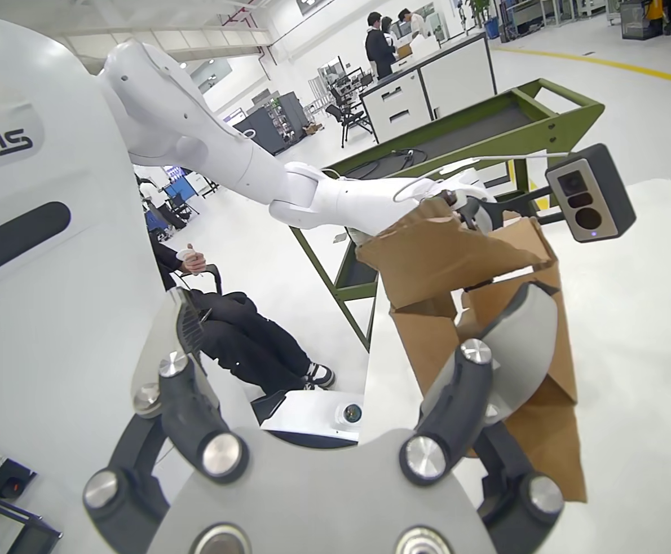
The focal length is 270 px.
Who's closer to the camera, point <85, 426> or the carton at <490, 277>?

carton at <490, 277>

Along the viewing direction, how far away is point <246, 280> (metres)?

2.258

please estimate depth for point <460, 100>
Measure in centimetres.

136.2

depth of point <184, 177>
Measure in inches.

157.0

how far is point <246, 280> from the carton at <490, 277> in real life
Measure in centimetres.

229.4

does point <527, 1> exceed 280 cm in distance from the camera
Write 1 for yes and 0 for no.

1

